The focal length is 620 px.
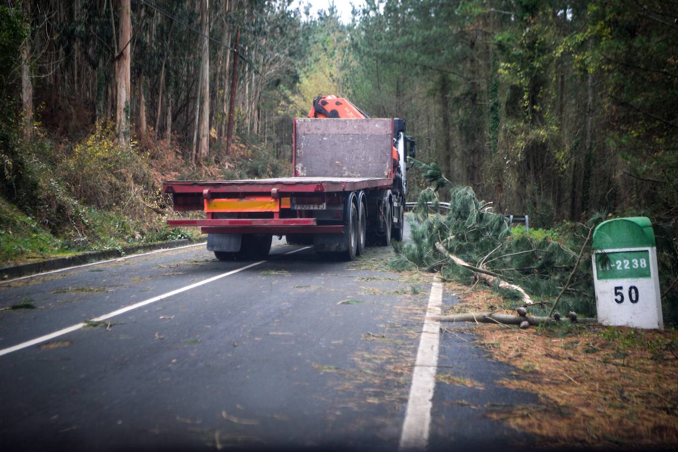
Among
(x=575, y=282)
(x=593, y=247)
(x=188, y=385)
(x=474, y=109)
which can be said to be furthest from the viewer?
(x=474, y=109)

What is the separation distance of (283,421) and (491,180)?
20.5 metres

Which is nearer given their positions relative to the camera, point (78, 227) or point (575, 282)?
point (575, 282)

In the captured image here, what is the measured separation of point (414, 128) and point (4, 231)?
39.9 meters

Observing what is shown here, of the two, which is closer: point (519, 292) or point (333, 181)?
point (519, 292)

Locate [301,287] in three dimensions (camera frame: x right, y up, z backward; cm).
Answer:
(-57, -95, -941)

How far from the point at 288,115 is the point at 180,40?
103 feet

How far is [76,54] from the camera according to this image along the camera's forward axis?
28064mm

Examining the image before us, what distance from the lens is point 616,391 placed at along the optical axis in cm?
461

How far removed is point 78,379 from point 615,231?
5.45 metres

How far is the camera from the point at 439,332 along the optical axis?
659cm

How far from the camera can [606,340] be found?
613cm

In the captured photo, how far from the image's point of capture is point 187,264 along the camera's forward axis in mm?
12580

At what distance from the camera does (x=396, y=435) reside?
3.72 m

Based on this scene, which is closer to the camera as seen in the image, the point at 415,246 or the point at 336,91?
the point at 415,246

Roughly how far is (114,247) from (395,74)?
27729 mm

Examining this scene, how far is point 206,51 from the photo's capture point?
99.3 feet

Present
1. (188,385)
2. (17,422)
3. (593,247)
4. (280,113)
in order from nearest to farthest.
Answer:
(17,422), (188,385), (593,247), (280,113)

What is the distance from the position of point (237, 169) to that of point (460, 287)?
26285 mm

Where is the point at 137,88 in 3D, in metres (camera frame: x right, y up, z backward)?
(-10.04, 6.85, -30.57)

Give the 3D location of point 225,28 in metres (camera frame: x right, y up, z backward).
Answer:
(-6.45, 11.25, -35.09)

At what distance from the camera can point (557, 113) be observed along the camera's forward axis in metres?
21.4

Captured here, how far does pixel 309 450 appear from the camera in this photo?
3.50m
